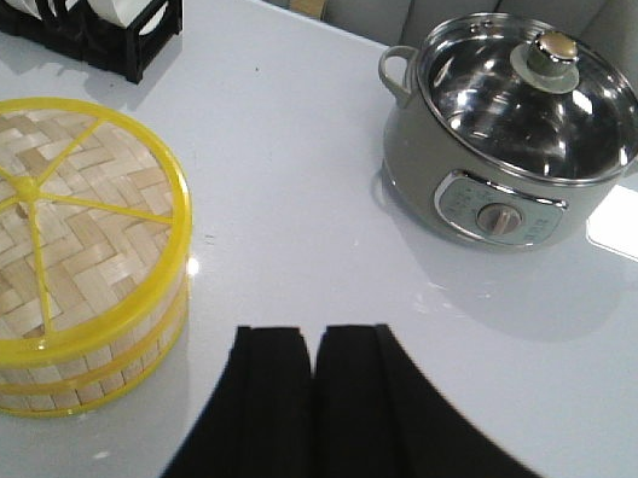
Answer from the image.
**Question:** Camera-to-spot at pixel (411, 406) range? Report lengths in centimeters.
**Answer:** Around 8.8 centimeters

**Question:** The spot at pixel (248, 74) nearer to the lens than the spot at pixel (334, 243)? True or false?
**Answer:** False

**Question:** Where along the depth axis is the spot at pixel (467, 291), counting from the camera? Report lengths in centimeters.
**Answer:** Around 63.7 centimeters

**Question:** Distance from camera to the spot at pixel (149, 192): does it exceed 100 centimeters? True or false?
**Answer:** False

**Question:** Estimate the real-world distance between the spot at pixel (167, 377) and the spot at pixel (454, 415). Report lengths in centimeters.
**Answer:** Around 47.5 centimeters

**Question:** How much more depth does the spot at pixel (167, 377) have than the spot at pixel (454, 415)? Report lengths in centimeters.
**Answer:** Around 44.0 centimeters

